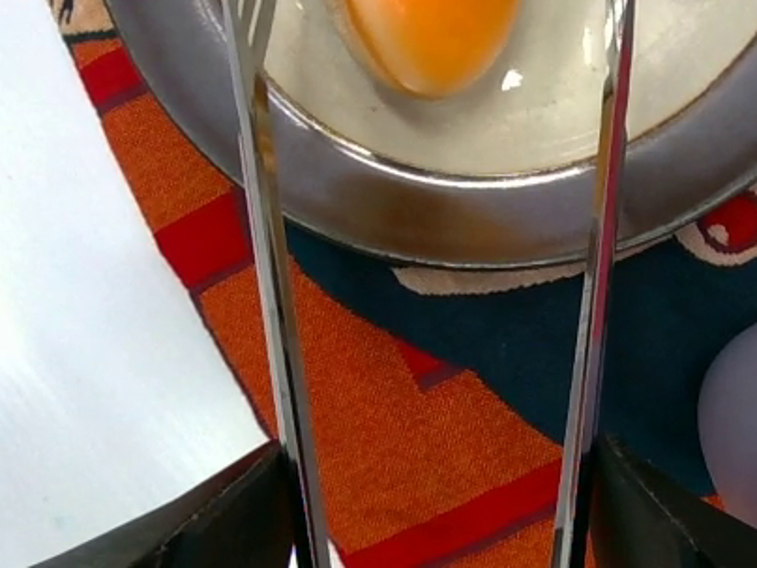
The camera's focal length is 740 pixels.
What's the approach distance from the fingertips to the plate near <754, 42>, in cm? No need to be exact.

11

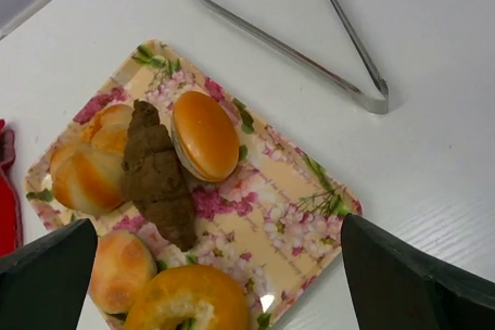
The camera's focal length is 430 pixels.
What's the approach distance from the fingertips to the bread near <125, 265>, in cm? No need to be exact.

8

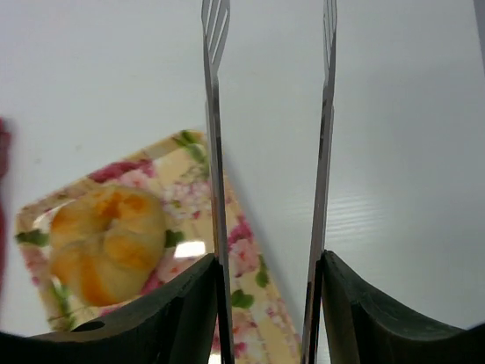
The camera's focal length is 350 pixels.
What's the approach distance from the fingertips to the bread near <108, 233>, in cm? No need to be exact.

10

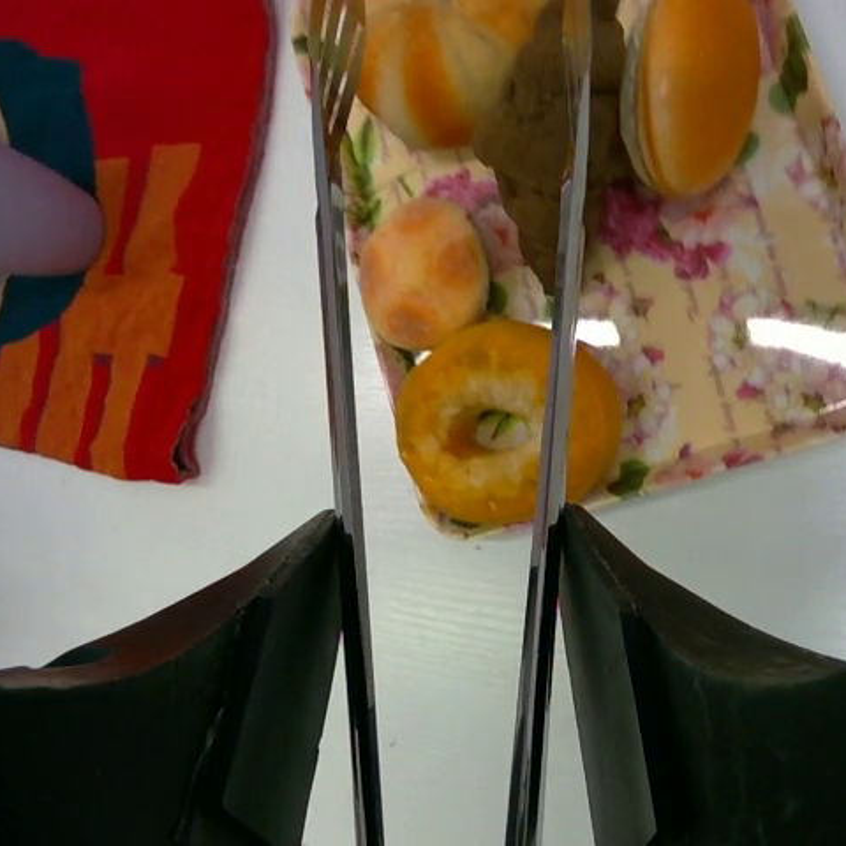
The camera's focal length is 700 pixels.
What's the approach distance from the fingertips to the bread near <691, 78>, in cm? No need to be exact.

16

